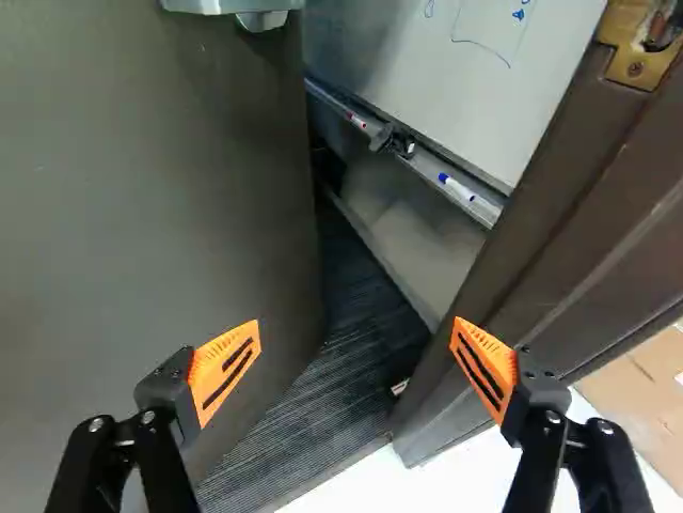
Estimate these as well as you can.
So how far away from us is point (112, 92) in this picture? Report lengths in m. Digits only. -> 0.23
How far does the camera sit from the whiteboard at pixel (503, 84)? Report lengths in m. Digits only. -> 0.48
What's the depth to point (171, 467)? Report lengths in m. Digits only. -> 0.08
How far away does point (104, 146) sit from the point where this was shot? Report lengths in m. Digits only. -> 0.25
